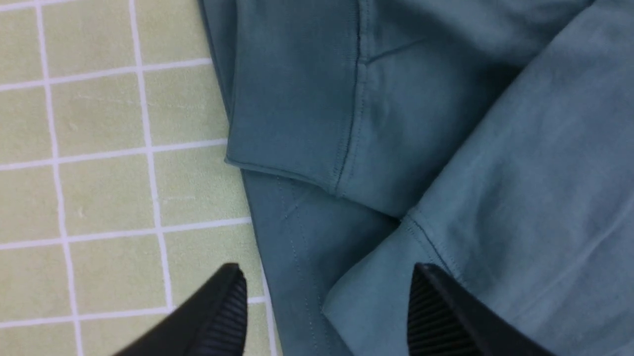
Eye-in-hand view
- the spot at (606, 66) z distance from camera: 20.3 cm
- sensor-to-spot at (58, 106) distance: 22.1 cm
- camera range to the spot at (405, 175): 21.0 cm
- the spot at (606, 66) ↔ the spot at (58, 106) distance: 25.9 cm
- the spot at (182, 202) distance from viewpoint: 21.7 cm
